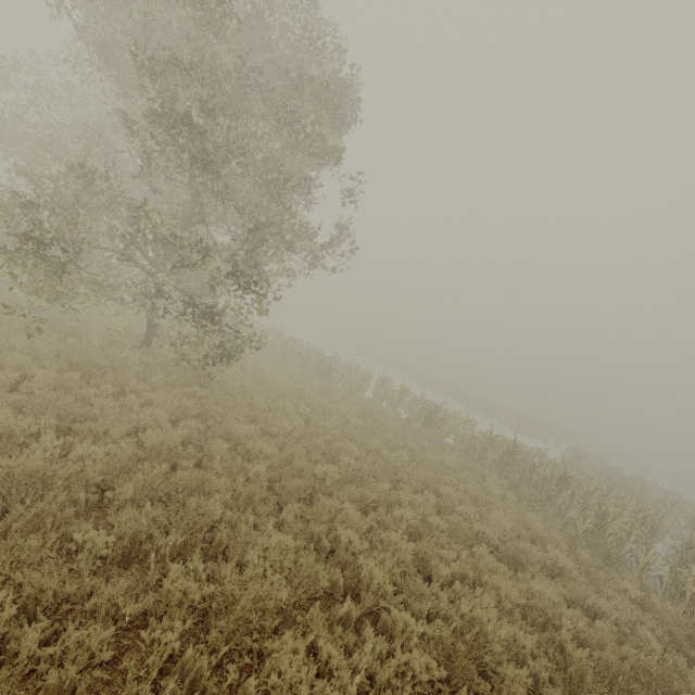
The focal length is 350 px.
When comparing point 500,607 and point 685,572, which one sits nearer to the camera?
point 500,607

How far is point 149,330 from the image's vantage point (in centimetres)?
1170

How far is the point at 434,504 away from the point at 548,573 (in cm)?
291

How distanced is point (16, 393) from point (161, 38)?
30.9ft

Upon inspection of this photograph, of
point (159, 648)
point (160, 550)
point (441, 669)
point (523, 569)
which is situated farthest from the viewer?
point (523, 569)

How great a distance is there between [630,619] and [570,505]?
5.79m

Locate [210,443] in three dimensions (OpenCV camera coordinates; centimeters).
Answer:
(-297, 208, 751)

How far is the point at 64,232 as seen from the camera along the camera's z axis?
743cm

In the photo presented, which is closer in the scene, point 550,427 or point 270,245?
point 270,245

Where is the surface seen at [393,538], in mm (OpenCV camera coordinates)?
(833, 3438, 6270)

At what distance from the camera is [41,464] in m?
4.44

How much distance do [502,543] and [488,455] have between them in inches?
280

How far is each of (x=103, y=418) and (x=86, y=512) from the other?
7.67 ft

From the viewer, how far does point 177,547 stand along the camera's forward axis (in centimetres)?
471

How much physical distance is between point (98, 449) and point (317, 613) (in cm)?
444

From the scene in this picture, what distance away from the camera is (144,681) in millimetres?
3023

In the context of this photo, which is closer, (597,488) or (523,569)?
(523,569)

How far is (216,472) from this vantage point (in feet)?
23.0

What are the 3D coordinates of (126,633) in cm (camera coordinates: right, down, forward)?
(-229, 297, 360)

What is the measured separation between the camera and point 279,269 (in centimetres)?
1056

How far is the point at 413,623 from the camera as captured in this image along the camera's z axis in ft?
15.2

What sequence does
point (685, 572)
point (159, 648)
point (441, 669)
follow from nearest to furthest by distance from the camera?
point (159, 648) < point (441, 669) < point (685, 572)
